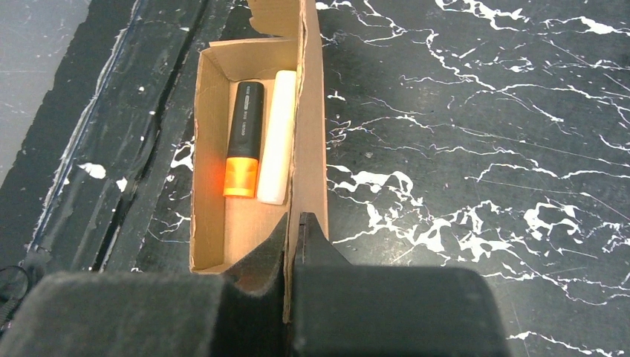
What distance separates the surface at <423, 230> from the camera in millimeters? Tell me briefly.

Roughly 265 mm.

is there a white stick here
(Y/N)

Y

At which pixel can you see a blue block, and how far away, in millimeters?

I can't answer that: there isn't a blue block in the photo.

